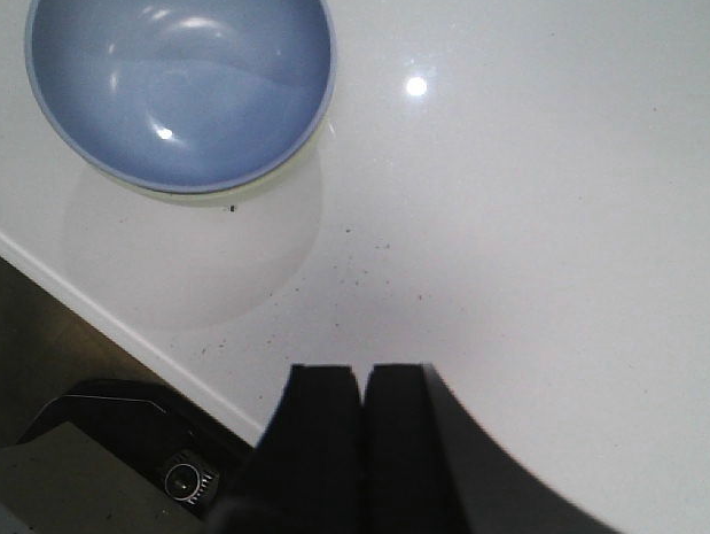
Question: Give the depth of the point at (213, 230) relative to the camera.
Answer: 30.7cm

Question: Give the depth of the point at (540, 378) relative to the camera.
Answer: 29.3cm

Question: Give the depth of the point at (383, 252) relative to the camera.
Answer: 30.7cm

